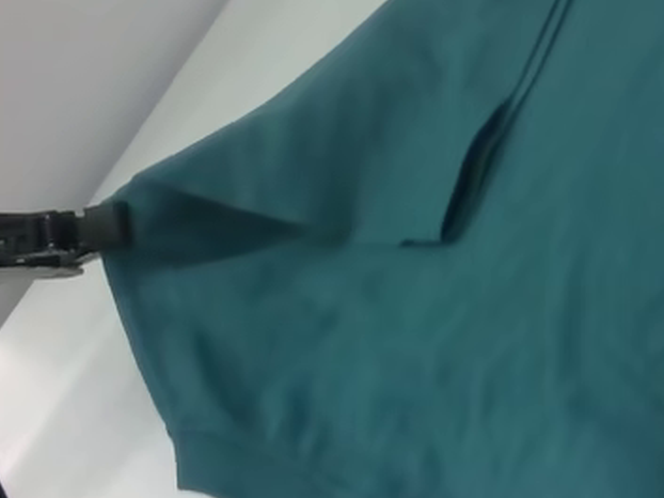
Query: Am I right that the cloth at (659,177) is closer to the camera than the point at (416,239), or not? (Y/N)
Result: Y
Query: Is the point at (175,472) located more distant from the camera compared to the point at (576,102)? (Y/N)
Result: Y
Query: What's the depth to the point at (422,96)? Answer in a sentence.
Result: The camera is separated from the point at (422,96) by 20.4 in.
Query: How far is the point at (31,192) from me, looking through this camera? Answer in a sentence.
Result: Along the camera's viewing axis, the point at (31,192) is 35.9 in out.
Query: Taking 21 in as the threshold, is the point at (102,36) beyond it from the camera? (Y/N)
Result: Y
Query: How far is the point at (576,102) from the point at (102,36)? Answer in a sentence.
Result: distance from the point at (576,102) to the point at (102,36) is roughly 21.9 in
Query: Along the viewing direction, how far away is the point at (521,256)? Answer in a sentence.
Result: The photo places the point at (521,256) at a depth of 16.3 in.
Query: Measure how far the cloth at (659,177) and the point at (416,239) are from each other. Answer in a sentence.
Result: As the crow flies, the cloth at (659,177) to the point at (416,239) is 4.7 in.
